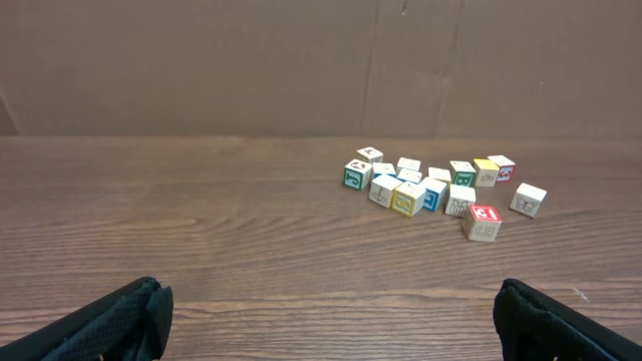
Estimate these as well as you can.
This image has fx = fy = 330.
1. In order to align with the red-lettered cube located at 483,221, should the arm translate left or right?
right
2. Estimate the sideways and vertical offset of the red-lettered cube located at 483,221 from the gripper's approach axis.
7.1 in right; 5.0 in down
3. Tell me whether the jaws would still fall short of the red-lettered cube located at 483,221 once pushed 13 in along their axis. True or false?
false
